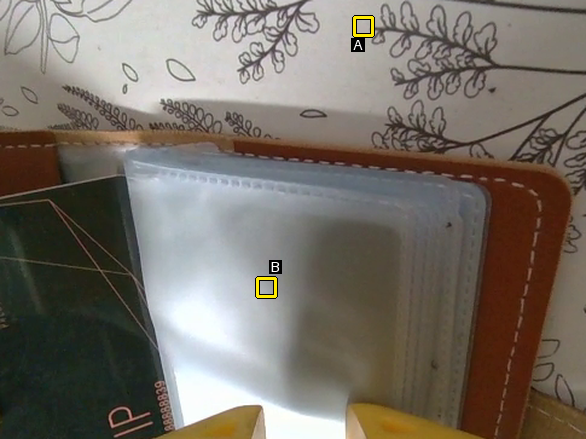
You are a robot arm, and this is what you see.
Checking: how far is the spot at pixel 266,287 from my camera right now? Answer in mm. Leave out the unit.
87
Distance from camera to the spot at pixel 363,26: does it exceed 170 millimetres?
no
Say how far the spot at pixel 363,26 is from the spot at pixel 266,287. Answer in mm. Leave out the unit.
47
